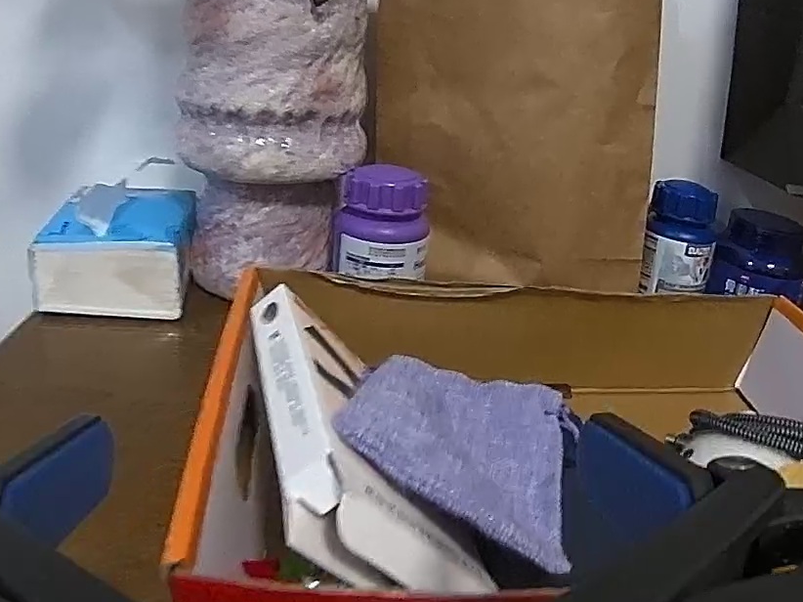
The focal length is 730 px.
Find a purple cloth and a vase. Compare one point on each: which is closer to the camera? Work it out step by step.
Purple cloth: at (408, 428), depth ≈ 25.5 cm
Vase: at (273, 89), depth ≈ 43.8 cm
Compare the depths: 25.5 < 43.8
Closer: purple cloth
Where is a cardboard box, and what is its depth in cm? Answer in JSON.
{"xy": [647, 358], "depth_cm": 40.9}
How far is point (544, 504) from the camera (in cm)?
26.5
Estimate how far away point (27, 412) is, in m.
0.358
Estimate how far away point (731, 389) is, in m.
0.417
